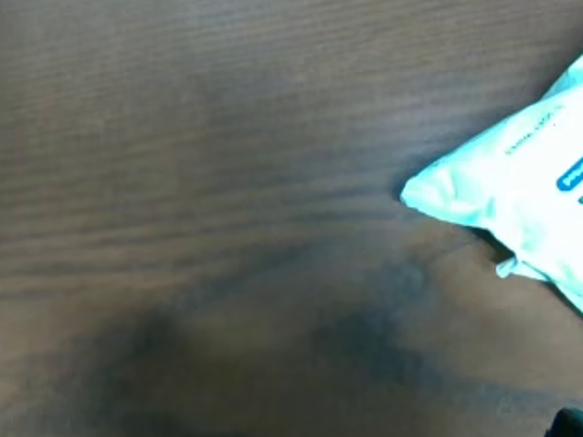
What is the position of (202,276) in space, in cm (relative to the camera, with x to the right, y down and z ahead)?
(-3.0, 2.0, 20.0)

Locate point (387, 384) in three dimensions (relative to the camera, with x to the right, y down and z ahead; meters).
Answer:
(0.028, 0.050, 0.182)

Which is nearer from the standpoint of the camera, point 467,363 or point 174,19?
point 467,363

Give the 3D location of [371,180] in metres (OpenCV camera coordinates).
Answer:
(0.027, -0.013, 0.209)

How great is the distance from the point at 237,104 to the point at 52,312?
10.0cm

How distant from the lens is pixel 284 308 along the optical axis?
19.3 centimetres

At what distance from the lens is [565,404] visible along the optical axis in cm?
17.6

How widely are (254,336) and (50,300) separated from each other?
72 millimetres

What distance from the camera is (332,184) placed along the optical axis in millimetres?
210

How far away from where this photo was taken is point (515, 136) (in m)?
0.176

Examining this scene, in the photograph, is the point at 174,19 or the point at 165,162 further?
the point at 174,19

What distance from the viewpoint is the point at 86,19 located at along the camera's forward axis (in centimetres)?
25.0

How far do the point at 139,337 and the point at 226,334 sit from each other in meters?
0.029

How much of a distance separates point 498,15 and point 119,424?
198mm

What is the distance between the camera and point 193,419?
0.596ft

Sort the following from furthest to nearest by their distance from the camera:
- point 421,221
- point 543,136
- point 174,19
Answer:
point 174,19 → point 421,221 → point 543,136

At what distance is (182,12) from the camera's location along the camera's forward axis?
0.246m

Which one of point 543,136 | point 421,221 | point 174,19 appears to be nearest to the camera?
point 543,136

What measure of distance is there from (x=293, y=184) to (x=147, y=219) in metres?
0.053

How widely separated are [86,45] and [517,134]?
171 millimetres

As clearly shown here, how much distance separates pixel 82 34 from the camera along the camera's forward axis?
0.247m

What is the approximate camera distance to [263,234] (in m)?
0.204

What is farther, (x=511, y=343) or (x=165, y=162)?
(x=165, y=162)
